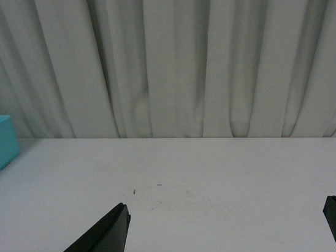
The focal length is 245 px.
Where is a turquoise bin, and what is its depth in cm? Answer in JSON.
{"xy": [7, 141], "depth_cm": 58.1}
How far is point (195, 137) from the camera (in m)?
0.663
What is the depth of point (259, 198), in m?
0.487
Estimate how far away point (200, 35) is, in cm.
52.9
